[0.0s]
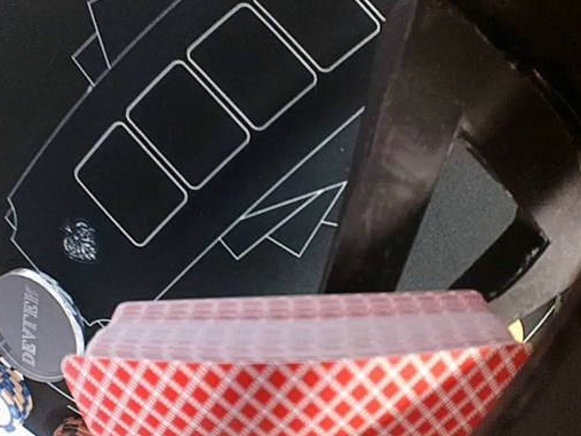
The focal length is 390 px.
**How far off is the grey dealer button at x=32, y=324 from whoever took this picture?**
156 mm.

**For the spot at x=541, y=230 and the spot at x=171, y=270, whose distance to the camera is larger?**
The spot at x=171, y=270.

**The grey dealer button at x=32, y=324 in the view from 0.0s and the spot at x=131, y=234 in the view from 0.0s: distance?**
74 mm.

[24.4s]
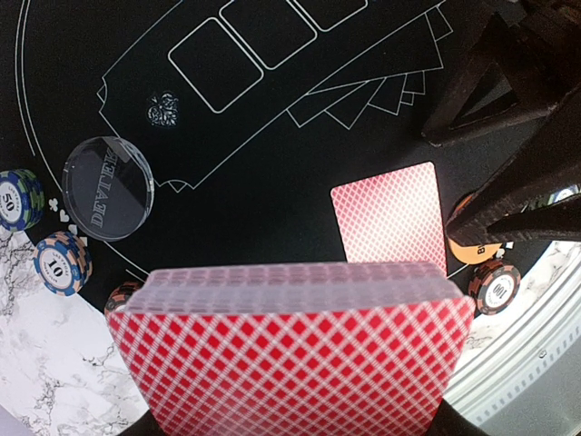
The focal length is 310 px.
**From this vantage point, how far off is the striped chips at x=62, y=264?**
150 mm.

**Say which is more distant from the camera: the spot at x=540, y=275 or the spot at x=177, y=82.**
The spot at x=540, y=275.

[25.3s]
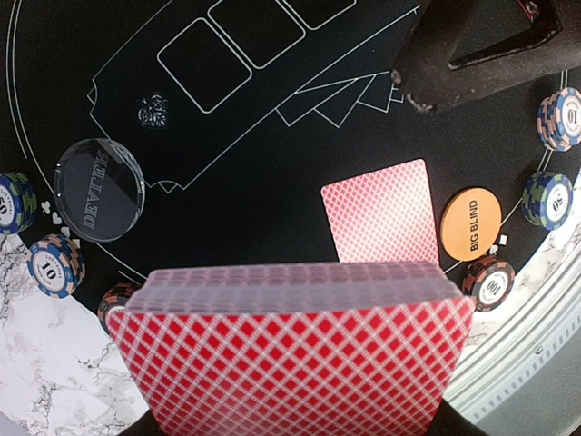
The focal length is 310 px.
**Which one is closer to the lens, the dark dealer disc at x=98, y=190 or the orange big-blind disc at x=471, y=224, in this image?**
The dark dealer disc.

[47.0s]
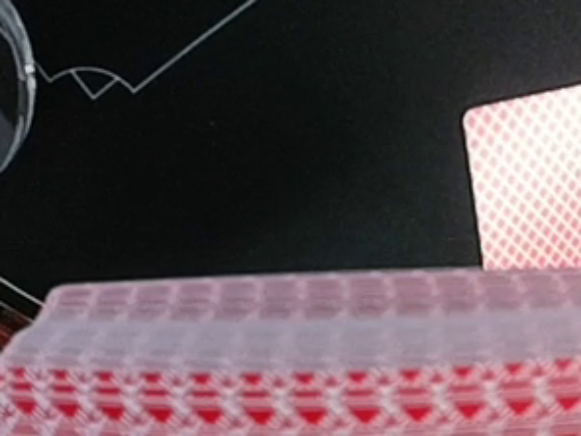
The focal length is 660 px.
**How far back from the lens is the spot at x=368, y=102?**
145 mm.

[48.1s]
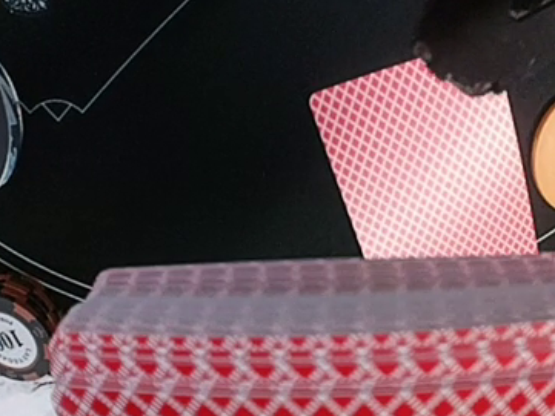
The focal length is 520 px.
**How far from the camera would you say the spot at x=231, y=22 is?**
151 mm.

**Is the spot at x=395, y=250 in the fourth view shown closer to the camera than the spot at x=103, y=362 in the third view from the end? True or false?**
True.

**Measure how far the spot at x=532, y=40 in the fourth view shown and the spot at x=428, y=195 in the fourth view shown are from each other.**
44 mm.

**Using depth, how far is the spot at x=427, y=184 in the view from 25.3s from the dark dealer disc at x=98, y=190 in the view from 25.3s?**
188 mm.

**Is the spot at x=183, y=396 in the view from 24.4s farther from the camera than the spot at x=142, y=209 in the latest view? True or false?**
False.

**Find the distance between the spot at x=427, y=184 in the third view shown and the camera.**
167 mm.

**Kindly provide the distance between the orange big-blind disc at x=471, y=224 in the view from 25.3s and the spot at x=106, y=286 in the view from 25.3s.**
239 mm.

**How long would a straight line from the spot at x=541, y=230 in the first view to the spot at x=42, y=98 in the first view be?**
189 mm.

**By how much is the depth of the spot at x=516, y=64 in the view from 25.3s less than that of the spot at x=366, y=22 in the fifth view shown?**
89 mm.

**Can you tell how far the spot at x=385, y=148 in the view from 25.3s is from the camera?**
160 mm.

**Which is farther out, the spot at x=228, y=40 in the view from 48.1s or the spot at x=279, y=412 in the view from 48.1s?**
The spot at x=228, y=40 in the view from 48.1s.

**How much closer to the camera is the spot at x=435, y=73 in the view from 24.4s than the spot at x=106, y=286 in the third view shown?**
25 mm.

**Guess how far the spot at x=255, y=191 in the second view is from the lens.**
162 mm.

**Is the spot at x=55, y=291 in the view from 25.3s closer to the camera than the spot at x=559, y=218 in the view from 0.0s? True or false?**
False.

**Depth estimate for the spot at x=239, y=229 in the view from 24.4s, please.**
168 mm.

